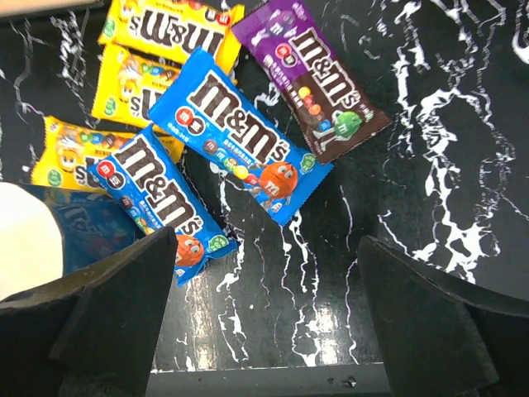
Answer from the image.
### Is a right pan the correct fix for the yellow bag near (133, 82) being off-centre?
no

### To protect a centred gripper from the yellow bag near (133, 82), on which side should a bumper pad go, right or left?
left

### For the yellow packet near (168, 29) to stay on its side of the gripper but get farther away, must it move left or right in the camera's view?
left

